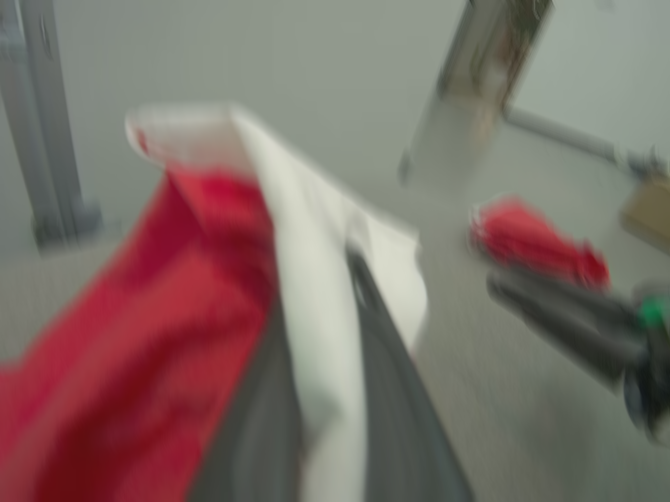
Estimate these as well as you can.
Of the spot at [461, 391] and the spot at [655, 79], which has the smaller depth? the spot at [461, 391]
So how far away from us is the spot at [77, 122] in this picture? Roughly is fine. approx. 46 cm
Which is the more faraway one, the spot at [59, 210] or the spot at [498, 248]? the spot at [59, 210]
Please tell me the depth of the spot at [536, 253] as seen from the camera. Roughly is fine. approx. 39 cm
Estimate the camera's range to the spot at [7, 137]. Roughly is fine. approx. 40 cm
